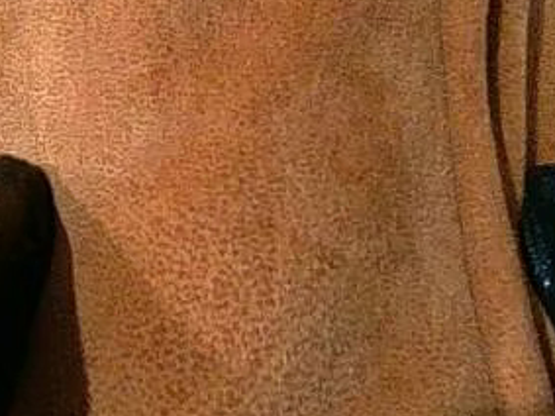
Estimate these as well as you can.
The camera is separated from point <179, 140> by 9.1 cm.
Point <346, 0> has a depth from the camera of 9.3 cm.
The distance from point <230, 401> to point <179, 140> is 2.9 cm.
